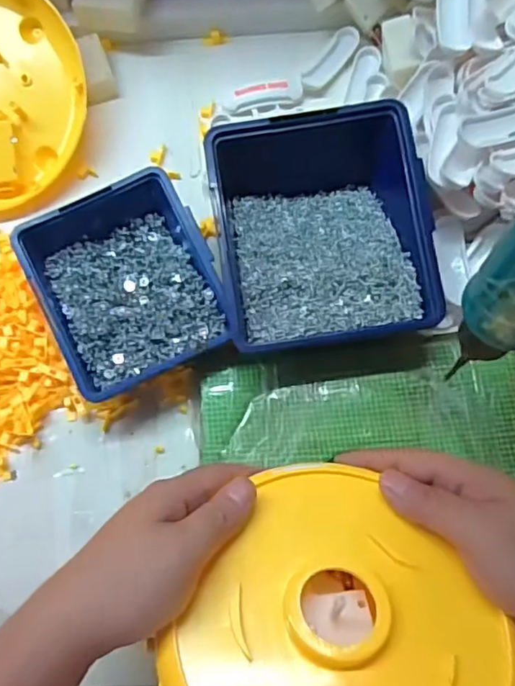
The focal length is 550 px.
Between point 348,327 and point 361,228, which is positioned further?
point 361,228

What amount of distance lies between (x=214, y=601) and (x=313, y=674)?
0.059 metres

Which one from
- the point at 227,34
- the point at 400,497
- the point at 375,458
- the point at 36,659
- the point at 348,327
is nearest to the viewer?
the point at 36,659

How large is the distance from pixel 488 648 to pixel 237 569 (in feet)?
0.413

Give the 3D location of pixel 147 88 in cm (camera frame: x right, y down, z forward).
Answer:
(-10.1, -22.5, 51.7)

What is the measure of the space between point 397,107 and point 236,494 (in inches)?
11.43

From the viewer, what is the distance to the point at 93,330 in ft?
1.279

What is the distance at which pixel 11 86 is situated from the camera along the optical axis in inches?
18.91

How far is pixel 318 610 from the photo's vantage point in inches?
11.11

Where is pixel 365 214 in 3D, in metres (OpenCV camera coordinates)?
(0.080, -0.094, 0.438)

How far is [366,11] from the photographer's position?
508 millimetres

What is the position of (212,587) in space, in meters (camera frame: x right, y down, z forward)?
(-0.024, 0.128, 0.278)

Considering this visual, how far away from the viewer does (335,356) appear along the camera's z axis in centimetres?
41.1

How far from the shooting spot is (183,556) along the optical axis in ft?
0.857

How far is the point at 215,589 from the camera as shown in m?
0.277

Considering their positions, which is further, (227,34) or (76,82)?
(227,34)

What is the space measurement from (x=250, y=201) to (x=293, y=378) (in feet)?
0.483

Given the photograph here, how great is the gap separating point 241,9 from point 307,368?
0.339m

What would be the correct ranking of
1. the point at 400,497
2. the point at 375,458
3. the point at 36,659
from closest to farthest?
the point at 36,659, the point at 400,497, the point at 375,458

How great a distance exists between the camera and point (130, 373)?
15.06 inches

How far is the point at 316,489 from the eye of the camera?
1.037 feet

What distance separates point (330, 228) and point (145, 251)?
14.0cm
